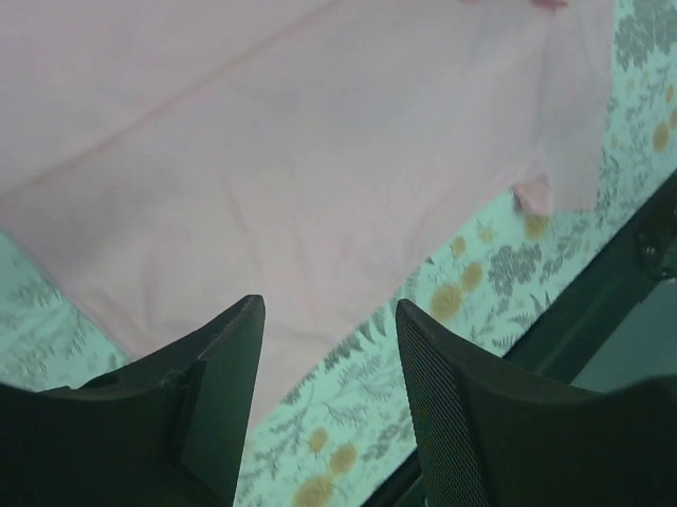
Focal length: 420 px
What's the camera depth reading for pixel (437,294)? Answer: About 39.7 centimetres.
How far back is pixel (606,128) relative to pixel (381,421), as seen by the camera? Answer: Approximately 8.7 centimetres.
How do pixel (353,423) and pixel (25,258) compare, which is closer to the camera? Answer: It's pixel (25,258).
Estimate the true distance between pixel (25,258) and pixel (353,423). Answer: Estimated: 28.5 centimetres.
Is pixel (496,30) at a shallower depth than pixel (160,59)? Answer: No.
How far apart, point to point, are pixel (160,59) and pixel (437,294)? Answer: About 29.7 centimetres apart.
